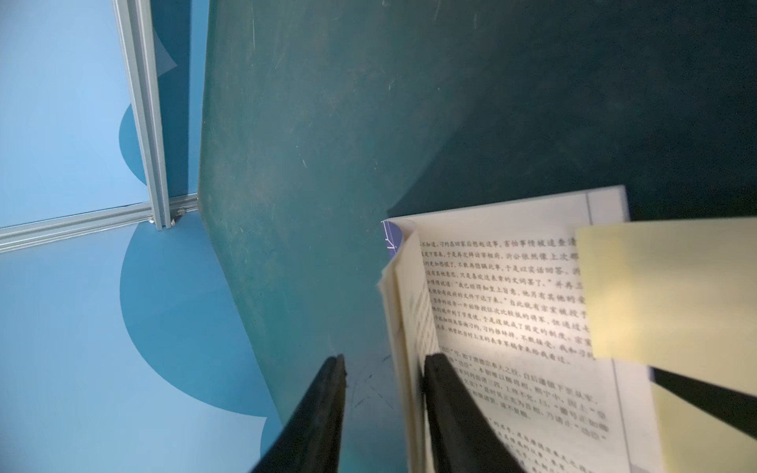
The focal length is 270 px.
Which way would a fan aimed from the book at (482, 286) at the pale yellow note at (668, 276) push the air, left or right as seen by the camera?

right

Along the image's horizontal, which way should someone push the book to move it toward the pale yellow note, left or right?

right

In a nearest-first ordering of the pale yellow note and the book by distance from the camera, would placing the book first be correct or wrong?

wrong

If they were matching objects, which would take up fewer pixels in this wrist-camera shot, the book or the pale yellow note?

the book

